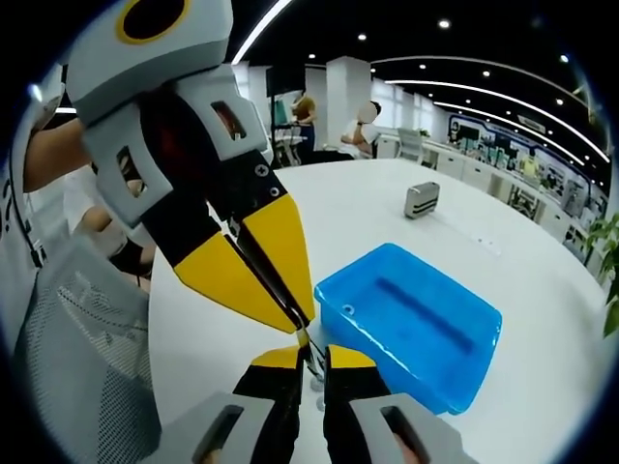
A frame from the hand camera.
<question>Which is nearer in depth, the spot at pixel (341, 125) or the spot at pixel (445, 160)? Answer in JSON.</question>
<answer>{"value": "spot at pixel (445, 160)"}</answer>
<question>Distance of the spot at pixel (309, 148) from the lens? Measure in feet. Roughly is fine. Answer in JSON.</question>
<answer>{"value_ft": 7}</answer>
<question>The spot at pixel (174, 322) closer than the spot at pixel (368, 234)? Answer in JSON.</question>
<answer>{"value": true}</answer>
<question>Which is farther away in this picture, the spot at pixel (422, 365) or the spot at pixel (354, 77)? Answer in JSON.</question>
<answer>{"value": "spot at pixel (354, 77)"}</answer>
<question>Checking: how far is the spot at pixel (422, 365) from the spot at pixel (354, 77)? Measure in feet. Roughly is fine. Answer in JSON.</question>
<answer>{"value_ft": 13}</answer>
